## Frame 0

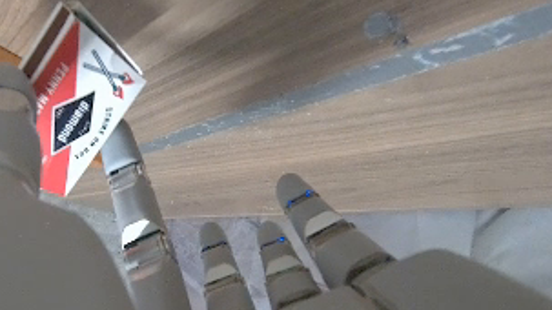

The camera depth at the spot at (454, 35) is 188mm.
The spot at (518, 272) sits 390mm from the camera.
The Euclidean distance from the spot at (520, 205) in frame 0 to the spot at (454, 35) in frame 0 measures 257mm.
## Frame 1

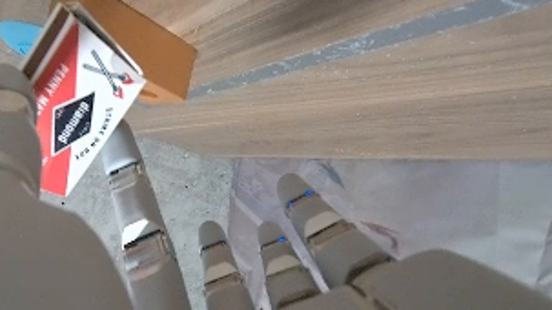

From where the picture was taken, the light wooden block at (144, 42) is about 281mm away.
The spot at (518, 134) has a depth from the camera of 382mm.
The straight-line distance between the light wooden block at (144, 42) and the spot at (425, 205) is 353mm.
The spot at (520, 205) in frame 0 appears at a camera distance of 395mm.
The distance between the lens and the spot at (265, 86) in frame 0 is 233mm.
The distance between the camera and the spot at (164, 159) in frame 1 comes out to 789mm.
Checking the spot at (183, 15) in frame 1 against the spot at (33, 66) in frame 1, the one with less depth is the spot at (33, 66) in frame 1.
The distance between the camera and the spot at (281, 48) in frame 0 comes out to 200mm.
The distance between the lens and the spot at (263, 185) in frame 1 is 712mm.
